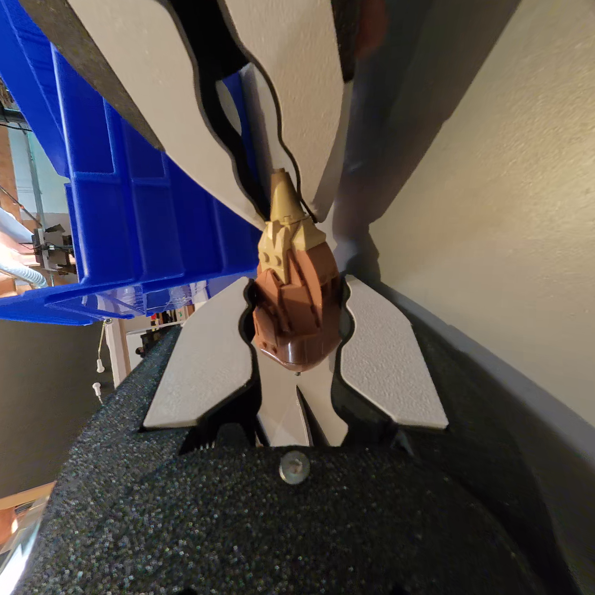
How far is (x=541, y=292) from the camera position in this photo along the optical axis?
76 millimetres

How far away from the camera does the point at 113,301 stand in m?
0.191

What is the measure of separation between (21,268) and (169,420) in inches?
243.98

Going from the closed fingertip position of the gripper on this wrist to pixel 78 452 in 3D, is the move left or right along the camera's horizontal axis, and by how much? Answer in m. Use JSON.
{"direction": "left", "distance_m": 0.048}

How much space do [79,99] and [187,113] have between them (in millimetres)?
126

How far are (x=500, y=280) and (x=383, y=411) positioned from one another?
2.43 inches

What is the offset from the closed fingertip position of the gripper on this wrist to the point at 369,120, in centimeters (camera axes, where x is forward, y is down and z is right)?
(-2.4, -7.6, 3.5)

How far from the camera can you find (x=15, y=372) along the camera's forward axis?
42.5 cm

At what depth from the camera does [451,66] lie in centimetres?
8.8

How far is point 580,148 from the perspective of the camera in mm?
66

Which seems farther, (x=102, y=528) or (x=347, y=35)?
(x=347, y=35)

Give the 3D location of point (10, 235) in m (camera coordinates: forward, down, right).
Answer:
(3.971, -0.984, -4.563)

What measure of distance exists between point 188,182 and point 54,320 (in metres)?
0.167

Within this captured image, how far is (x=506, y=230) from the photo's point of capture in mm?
81

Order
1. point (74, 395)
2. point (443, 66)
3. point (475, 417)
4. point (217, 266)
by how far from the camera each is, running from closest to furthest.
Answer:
1. point (475, 417)
2. point (443, 66)
3. point (217, 266)
4. point (74, 395)

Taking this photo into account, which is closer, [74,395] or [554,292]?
[554,292]

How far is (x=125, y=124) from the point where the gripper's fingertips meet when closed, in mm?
149

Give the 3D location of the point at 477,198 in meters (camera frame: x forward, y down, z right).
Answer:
(0.087, -0.035, 0.063)

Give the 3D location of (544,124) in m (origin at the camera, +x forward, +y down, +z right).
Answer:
(0.071, -0.049, 0.070)

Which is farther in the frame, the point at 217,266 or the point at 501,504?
the point at 217,266

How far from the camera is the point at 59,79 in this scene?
0.145 m

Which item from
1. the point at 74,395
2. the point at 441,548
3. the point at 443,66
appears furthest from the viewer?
the point at 74,395

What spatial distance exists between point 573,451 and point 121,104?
0.180m

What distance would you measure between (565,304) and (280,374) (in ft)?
0.687

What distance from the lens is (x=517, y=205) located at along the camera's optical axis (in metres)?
0.078

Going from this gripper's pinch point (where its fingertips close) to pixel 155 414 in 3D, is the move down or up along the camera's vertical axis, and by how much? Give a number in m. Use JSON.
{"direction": "down", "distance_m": 0.039}

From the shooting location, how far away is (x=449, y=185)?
0.094 m
